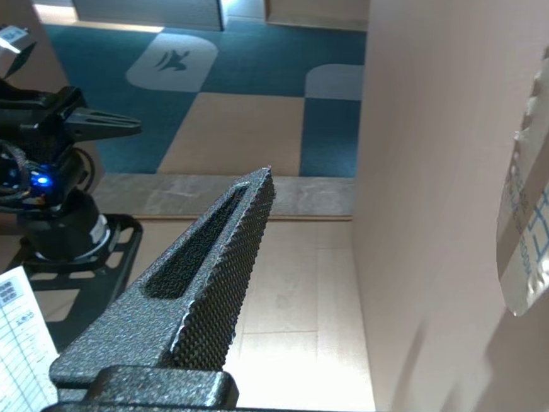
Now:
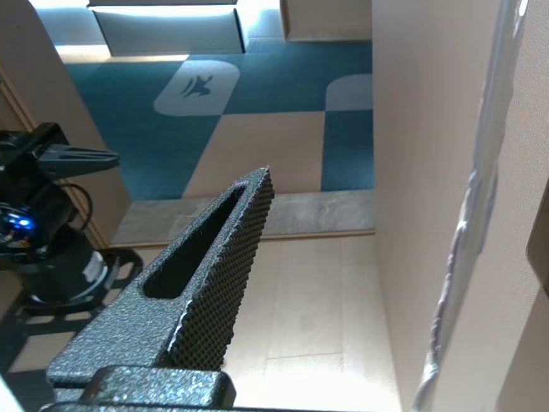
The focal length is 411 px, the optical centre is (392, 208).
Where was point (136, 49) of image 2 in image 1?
[107, 15]
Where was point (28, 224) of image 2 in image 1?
[46, 182]
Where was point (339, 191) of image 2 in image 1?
[317, 177]
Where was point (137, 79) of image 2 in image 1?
[107, 47]
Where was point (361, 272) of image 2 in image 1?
[336, 256]
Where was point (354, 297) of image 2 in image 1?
[330, 279]
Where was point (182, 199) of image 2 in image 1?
[157, 174]
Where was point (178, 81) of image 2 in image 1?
[152, 53]
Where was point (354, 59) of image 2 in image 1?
[335, 48]
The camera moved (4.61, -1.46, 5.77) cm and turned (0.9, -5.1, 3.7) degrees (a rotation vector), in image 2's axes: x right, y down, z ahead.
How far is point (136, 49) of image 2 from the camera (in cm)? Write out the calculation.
Match in image 1: (107, 15)
Lens distortion: small
Corrected for the turn = (107, 15) rotated by (-0.9, 5.1, -3.7) degrees = (149, 50)
Parallax in x = 149 - 136 = 13 px
Pixels from centre = 149 - 392 = -243 px
Depth = (focal length * move right - pixels from centre * move ahead) / parallax = (411 * 4.61 - (-243) * 5.77) / 13 = (1894.71 - (-1402.11)) / 13 = 3296.82 / 13 = 253.6 cm
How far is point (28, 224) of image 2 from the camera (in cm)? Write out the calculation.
Match in image 1: (46, 182)
Lens distortion: small
Corrected for the turn = (46, 182) rotated by (-0.9, 5.1, -3.7) degrees = (104, 210)
Parallax in x = 104 - 28 = 76 px
Pixels from centre = 104 - 392 = -288 px
Depth = (focal length * move right - pixels from centre * move ahead) / parallax = (411 * 4.61 - (-288) * 5.77) / 76 = (1894.71 - (-1661.76)) / 76 = 3556.47 / 76 = 46.8 cm
